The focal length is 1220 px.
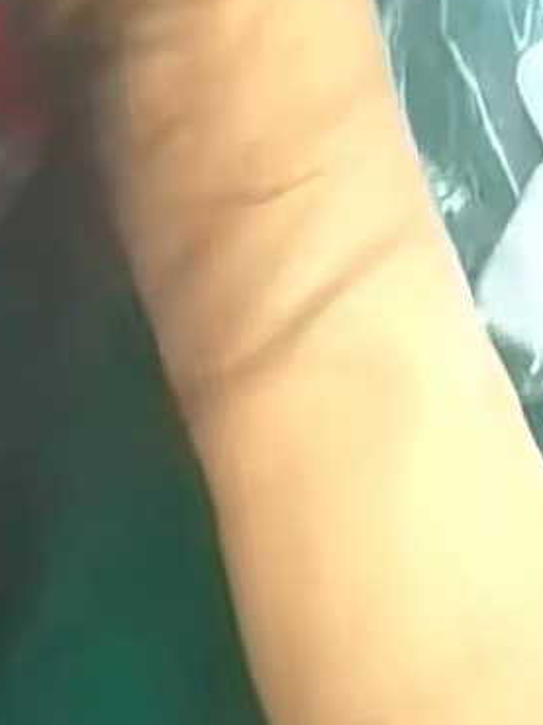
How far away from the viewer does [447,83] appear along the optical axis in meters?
0.258

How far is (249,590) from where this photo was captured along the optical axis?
0.645ft

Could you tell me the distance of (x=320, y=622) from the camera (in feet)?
0.632

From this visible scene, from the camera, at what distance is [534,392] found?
9.20 inches

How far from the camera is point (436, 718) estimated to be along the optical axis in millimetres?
184

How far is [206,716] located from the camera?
260 mm

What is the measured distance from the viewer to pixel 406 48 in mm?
257

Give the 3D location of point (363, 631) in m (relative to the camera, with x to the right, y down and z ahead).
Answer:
(0.014, 0.040, 0.190)

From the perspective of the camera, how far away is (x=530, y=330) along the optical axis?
0.246 m

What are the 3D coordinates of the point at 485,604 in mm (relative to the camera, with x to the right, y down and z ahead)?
(33, 37, 191)

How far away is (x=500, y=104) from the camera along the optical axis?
25.6 centimetres

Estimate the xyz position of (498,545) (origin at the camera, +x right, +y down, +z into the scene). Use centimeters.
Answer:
(3.6, 2.9, 19.6)
